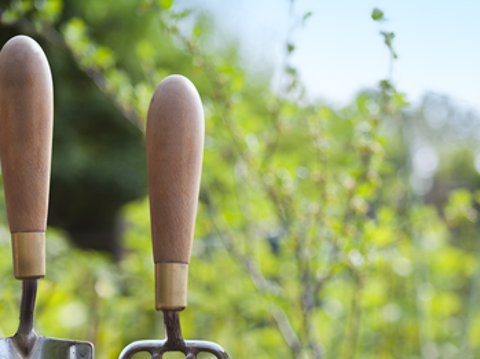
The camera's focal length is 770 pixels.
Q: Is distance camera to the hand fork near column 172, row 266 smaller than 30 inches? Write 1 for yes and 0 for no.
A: 1
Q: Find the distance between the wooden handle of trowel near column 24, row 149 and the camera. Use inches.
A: The depth is 16.9 inches.
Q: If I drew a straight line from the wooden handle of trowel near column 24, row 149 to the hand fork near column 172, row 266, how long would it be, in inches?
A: approx 4.1 inches
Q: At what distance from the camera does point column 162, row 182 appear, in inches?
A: I'd say 16.9 inches.
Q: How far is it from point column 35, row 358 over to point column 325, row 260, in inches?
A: The distance is about 12.6 inches.
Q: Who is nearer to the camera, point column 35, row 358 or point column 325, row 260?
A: It looks like point column 35, row 358 is nearer.
